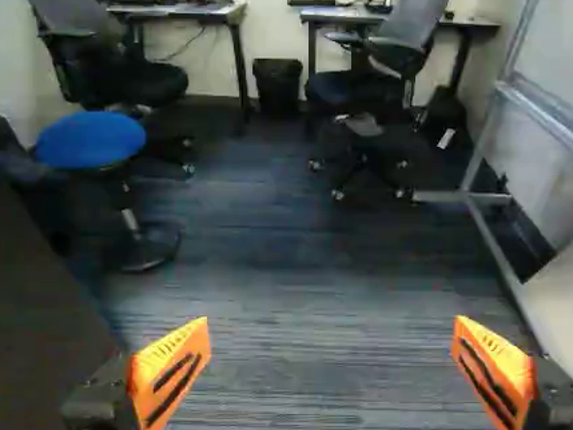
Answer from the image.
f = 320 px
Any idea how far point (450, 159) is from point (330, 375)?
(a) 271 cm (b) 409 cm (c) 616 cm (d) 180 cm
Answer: (d)
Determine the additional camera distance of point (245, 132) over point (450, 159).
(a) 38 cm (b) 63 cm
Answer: (a)
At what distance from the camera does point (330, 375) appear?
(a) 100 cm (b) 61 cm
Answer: (a)
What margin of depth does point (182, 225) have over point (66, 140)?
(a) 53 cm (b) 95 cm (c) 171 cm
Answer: (a)
